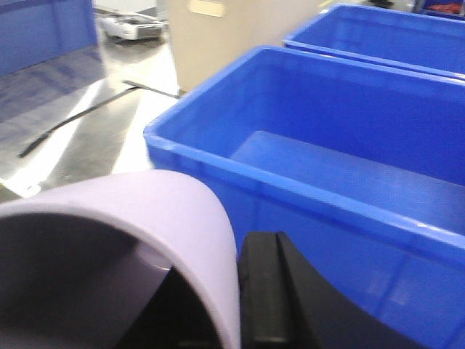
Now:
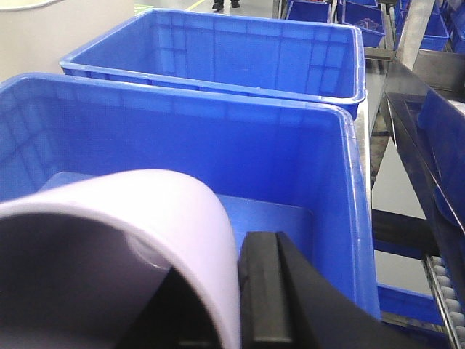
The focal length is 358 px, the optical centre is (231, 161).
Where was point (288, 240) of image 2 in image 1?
on the gripper
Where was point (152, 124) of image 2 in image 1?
[360, 98]
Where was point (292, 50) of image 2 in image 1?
out of view
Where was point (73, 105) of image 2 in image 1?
[293, 75]
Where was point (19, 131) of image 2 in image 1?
[249, 90]
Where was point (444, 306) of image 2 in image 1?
out of view
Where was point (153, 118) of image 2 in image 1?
[364, 92]
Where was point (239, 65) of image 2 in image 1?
[413, 61]
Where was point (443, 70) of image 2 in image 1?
out of view
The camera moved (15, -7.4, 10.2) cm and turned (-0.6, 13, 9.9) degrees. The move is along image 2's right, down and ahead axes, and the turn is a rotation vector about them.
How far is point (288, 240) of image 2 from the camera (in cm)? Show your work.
Match in image 1: it moves with the camera, so can't triangulate
Estimated depth: about 11.6 cm
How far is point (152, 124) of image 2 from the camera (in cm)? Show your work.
Match in image 1: (360, 98)
Lens distortion: small
Corrected for the turn = (360, 98) rotated by (0.6, -13, -9.9) degrees = (262, 84)
Shift in x = 262 - 152 = 110 px
Pixels from centre = 262 - 231 = 31 px
Depth = (focal length * move right - pixels from centre * move ahead) / shift = (358 * 15 - 31 * 10.2) / 110 = (5370 - 316.2) / 110 = 5053.8 / 110 = 45.9 cm
